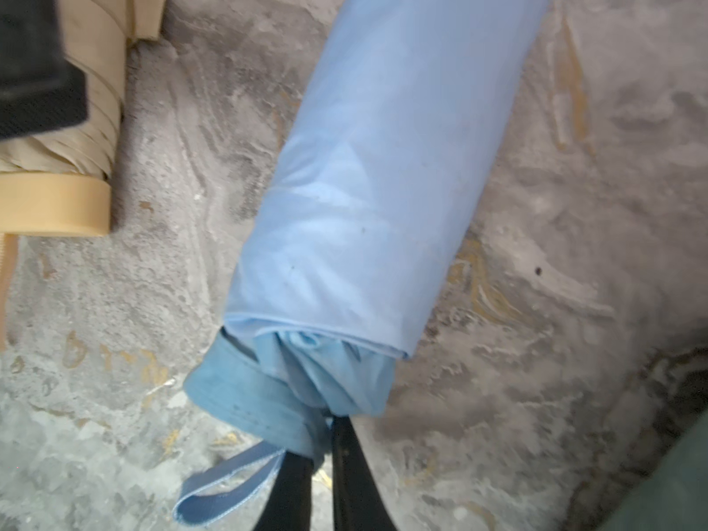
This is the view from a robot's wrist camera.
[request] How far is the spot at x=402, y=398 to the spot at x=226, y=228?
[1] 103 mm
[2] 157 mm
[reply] [1] 103 mm
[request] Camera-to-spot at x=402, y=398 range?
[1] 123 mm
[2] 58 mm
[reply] [1] 123 mm
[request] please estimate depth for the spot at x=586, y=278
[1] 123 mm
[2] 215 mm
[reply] [1] 123 mm
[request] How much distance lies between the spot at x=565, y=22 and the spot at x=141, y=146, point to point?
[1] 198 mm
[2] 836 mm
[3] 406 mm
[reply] [1] 198 mm
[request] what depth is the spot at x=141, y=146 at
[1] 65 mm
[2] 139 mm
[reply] [2] 139 mm
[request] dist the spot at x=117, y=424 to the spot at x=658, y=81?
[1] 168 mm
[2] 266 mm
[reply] [2] 266 mm
